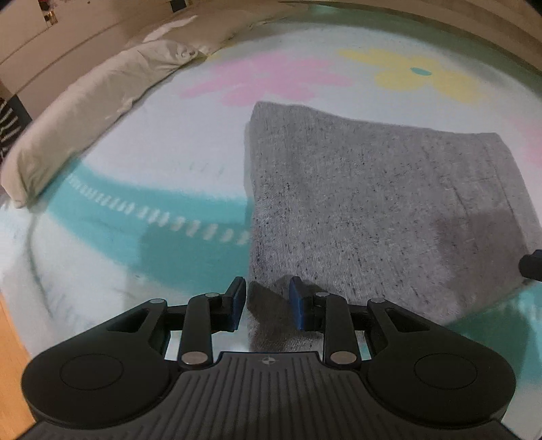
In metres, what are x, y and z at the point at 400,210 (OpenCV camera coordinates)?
(0.096, -0.015, 0.171)

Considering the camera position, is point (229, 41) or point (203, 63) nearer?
point (203, 63)

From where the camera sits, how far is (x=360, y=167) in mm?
200

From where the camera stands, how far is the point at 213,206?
0.769ft

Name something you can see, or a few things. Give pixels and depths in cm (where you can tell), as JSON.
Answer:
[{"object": "grey speckled pants", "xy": [372, 210], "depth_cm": 17.6}, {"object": "teal band", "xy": [162, 216]}, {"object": "flowered bed cover", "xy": [169, 142], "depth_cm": 31.4}]

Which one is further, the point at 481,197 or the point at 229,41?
the point at 229,41

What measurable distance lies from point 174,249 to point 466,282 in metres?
0.234

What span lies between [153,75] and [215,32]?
10.50 inches

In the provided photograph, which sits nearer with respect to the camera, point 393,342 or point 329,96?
point 393,342

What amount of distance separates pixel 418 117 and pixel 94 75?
2.014 feet

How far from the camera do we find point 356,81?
358mm

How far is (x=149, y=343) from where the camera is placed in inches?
2.53

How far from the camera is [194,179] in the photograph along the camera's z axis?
0.261m

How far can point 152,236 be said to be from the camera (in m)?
0.224

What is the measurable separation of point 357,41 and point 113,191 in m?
0.657

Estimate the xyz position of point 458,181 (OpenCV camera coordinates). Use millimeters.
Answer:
(165, -43, 175)

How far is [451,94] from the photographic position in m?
0.327

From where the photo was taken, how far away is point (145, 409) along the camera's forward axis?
1.55 inches
